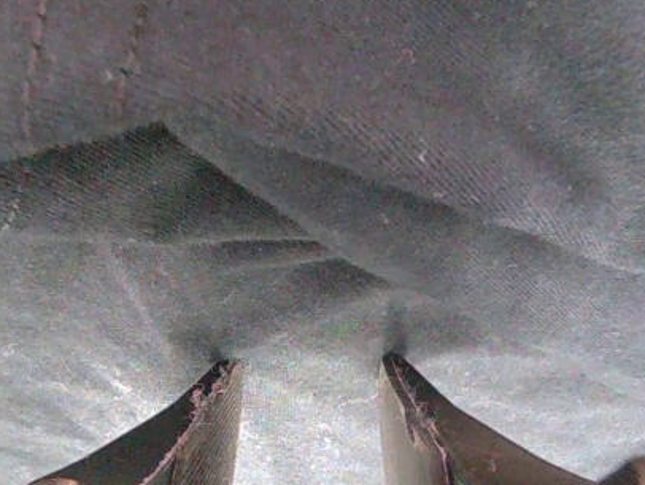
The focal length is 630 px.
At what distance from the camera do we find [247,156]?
9.3 cm

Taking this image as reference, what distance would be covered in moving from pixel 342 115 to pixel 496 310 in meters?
0.058

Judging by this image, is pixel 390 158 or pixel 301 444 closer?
pixel 390 158

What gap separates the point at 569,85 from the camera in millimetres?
84

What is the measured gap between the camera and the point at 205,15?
75mm

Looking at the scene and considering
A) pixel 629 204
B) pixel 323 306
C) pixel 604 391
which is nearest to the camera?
pixel 629 204

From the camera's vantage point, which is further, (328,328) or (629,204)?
(328,328)

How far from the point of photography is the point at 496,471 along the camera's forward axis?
75mm

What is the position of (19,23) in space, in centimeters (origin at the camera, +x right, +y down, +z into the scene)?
(-3.5, -2.5, 7.3)

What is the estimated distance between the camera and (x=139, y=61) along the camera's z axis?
0.076m

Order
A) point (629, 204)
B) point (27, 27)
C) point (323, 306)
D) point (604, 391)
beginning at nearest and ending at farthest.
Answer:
point (27, 27)
point (629, 204)
point (323, 306)
point (604, 391)

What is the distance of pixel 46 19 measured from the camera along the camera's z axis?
0.238 ft

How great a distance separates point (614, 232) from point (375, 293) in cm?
4.5

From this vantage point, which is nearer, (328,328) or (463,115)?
(463,115)

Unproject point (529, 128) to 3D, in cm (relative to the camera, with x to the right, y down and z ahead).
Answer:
(2.9, -1.6, 8.9)

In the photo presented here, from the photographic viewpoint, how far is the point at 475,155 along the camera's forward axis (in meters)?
0.087

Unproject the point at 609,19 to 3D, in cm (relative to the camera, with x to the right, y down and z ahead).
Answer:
(3.5, -2.7, 7.7)

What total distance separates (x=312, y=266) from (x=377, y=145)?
0.133 ft

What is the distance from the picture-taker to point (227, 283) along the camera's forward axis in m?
0.122

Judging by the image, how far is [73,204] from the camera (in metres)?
0.098

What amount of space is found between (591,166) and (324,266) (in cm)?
5.0

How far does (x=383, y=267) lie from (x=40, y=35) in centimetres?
6.3

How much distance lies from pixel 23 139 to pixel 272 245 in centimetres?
4.5
